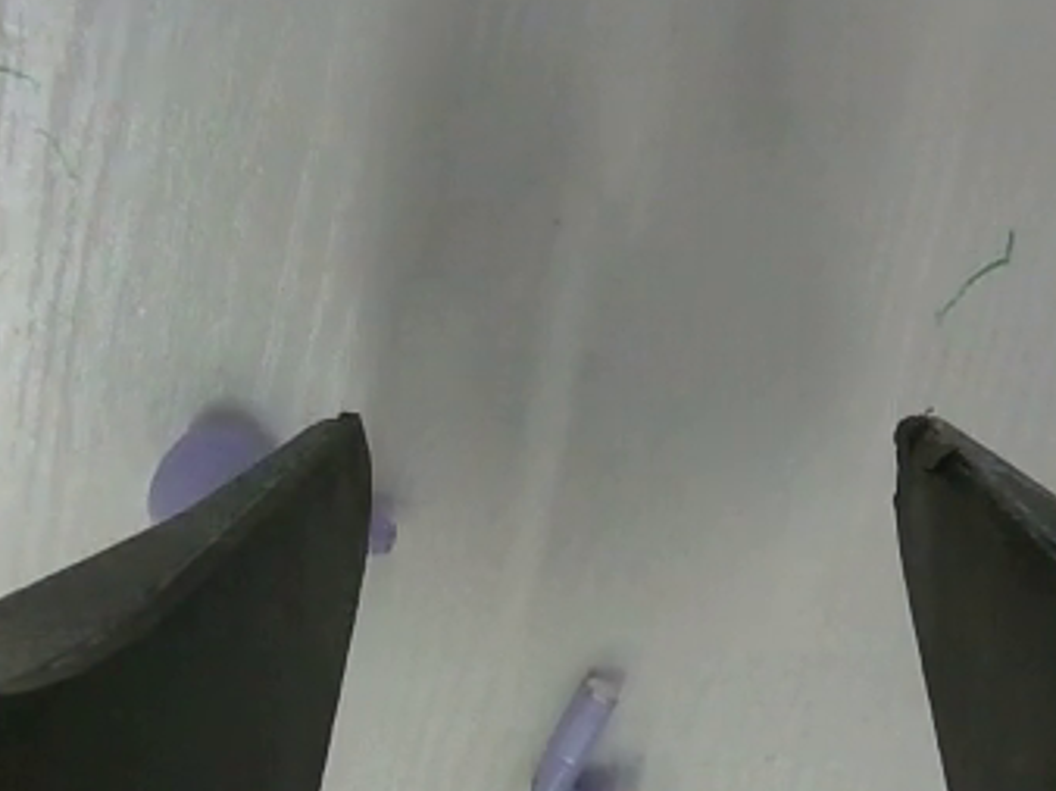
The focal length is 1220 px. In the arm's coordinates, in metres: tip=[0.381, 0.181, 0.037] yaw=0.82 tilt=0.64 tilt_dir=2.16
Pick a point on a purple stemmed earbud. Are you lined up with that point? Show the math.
Purple stemmed earbud: pixel (226, 442)
Going straight down, the gripper lands at: (601, 375)
Gap right in the picture ≈ -0.052 m
Gap up in the picture ≈ -0.007 m
Picture right, in the arm's axes = (cos(yaw), sin(yaw)) = (cos(0.82), sin(0.82)) = (0.682, 0.731)
Picture up, in the arm's axes = (-sin(yaw), cos(yaw)) = (-0.731, 0.682)
Move = gap right · picture right + gap up · picture up = -0.052 · (0.682, 0.731) + (-0.007) · (-0.731, 0.682) = (-0.030, -0.043) m
Goal = tip + move = (0.381, 0.181) + (-0.030, -0.043) = (0.351, 0.138) m
Length of the move = √((-0.030)² + (-0.043)²) = 0.052 m
Lined up (within 0.02 m)? 0.052 ≥ 0.02, so no
